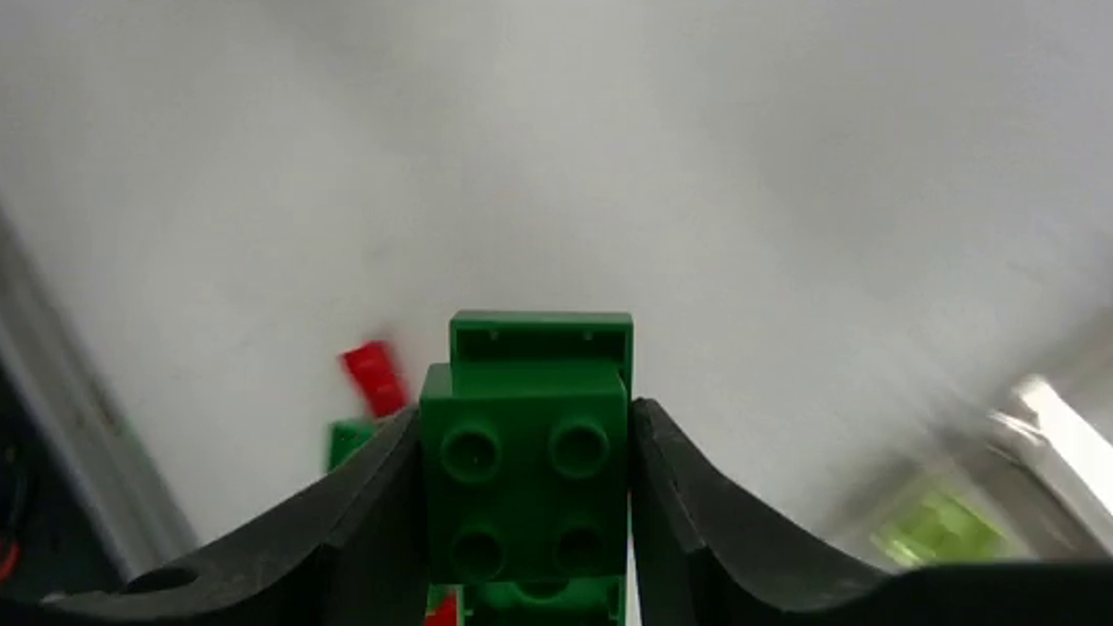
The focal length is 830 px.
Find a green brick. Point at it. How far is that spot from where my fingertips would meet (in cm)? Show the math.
Where the fingertips would meet: at (536, 419), depth ≈ 14.9 cm
Green brick: at (522, 437), depth ≈ 12.6 cm
Ahead = object depth - fingertip depth = 12.6 - 14.9 = -2.3 cm
Right of the fingertips ≈ -0.1 cm
Down from the fingertips ≈ 0.0 cm
Distance = √(ahead² + right² + down²) = √((-2.3)² + (-0.1)² + 0.0²) = 2.3 cm
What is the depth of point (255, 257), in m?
0.40
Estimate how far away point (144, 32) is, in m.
0.42
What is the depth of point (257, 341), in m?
0.39
